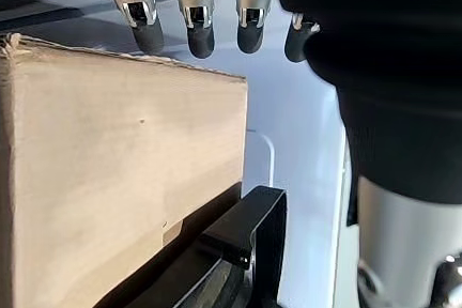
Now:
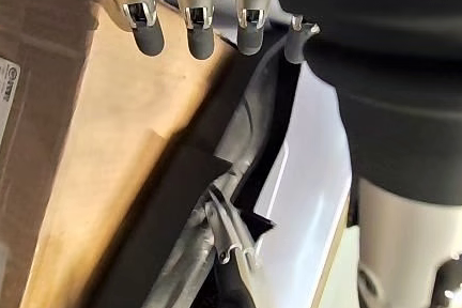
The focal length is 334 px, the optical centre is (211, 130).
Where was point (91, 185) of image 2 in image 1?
[62, 281]
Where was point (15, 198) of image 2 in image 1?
out of view
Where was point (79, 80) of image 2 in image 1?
[11, 175]
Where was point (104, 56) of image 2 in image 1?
[34, 137]
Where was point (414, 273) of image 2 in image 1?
on the gripper
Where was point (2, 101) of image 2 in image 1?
out of view
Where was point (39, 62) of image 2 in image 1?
out of view
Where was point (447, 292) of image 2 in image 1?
on the gripper
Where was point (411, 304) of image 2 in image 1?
on the gripper
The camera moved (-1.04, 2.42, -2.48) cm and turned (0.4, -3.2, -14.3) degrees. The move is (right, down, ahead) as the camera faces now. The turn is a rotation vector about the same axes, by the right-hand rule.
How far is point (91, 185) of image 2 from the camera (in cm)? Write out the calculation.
In image 1: (62, 281)
Lens distortion: small
Without the rotation = (62, 281) rotated by (-0.4, 3.2, 14.3) degrees = (51, 242)
Shift in y = 242 - 185 = 57 px
Pixels from centre = 242 - 130 = 112 px
Depth = (focal length * move down - pixels from centre * move ahead) / shift = (334 * 2.42 - 112 * (-2.48)) / 57 = (808.28 - (-277.76)) / 57 = 1086.04 / 57 = 19.1 cm
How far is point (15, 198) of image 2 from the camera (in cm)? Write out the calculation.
In image 1: out of view, so can't triangulate
Estimated depth ~ 19.0 cm
